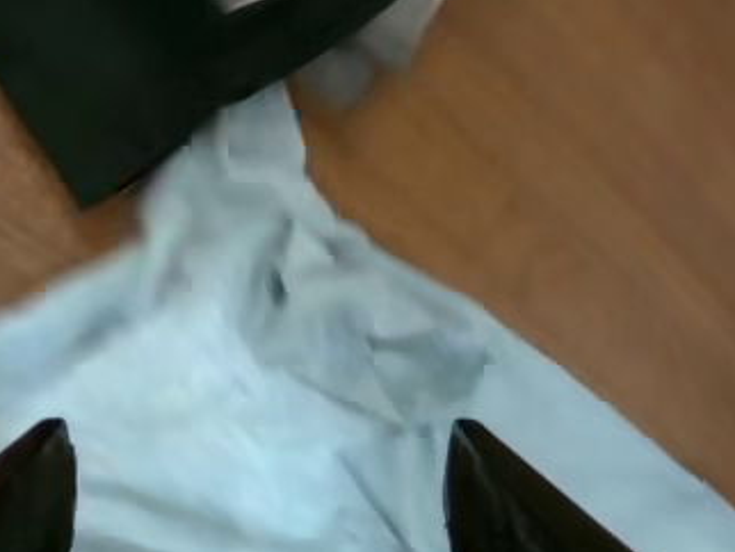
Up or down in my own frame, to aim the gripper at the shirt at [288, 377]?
Down
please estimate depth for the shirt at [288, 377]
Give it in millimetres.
309 mm
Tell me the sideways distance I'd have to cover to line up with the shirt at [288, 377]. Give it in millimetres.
Right: 10 mm
